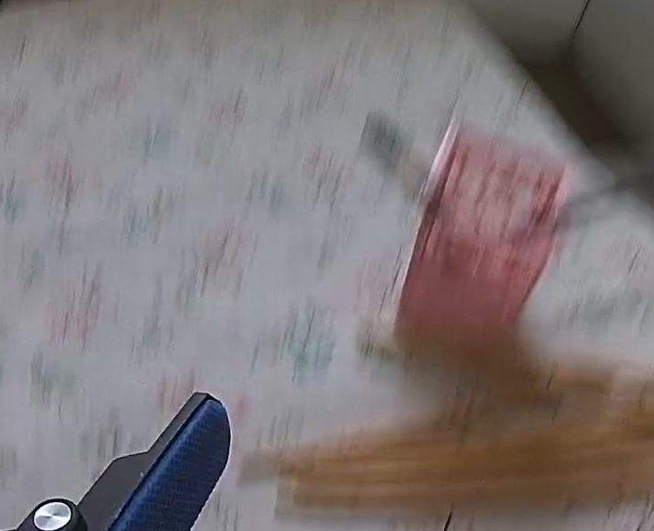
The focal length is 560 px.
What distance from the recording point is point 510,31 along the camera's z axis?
3.818 ft

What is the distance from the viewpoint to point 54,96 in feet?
1.471

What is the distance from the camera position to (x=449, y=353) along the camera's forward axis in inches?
12.96

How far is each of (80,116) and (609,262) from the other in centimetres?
45.1

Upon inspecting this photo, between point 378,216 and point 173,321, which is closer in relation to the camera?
point 173,321

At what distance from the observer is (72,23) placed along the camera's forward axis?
0.528 m

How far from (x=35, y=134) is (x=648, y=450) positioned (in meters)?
0.509

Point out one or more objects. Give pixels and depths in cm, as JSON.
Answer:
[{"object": "holder", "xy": [483, 232], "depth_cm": 26.2}]

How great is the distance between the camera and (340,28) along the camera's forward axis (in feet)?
1.872

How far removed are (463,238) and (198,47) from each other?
377mm

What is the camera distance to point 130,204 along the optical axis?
38.3 centimetres

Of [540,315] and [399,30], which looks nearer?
[540,315]

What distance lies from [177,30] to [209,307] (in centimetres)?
34.4

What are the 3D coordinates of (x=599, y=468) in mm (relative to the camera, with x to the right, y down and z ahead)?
(152, 121, 281)

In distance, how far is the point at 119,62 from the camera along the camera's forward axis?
19.26 inches

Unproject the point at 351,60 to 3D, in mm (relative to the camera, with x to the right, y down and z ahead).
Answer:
(19, -204, 534)

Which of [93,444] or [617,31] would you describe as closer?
[93,444]

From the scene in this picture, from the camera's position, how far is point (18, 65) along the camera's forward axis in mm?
469
